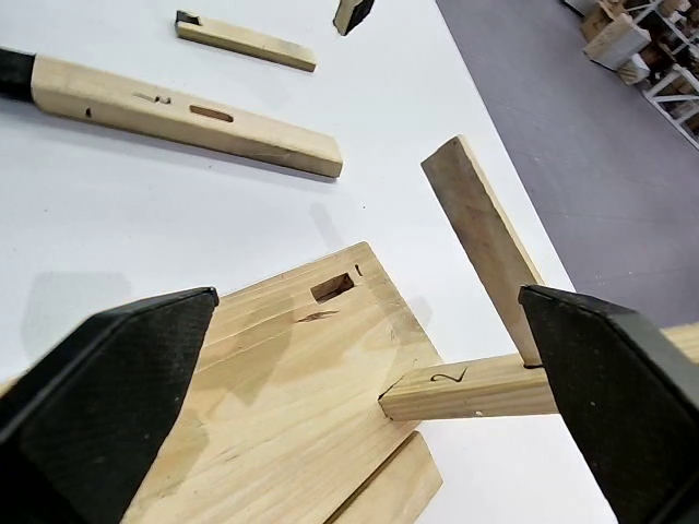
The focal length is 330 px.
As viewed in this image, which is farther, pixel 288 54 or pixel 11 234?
pixel 288 54

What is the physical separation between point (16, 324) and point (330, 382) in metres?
0.178

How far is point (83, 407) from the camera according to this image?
57 mm

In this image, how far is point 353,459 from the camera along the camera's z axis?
20.3 cm

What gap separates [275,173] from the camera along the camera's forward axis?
0.304m

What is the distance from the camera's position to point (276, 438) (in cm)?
18.8

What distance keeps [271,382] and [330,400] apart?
0.129ft

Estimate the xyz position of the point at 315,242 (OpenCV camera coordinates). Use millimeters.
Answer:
(-41, -31, 293)

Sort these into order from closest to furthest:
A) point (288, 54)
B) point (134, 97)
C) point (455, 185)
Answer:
point (455, 185) → point (134, 97) → point (288, 54)

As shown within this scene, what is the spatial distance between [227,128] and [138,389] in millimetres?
258

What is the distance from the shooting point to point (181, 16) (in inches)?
12.58

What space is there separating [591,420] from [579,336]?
0.058ft

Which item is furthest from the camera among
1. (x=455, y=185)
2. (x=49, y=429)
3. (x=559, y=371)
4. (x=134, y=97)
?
(x=134, y=97)

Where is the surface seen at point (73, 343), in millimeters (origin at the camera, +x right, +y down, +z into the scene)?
(-52, 12, 60)

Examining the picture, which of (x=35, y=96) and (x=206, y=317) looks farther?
(x=35, y=96)

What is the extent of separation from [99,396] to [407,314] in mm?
229

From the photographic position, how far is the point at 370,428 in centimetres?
21.6

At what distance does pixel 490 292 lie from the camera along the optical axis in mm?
175

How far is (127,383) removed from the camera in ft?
0.216

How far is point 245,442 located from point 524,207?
1.561ft

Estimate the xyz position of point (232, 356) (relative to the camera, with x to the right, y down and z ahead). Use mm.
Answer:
(-76, 46, 196)

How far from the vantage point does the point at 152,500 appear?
0.156 m

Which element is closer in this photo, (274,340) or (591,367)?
(591,367)
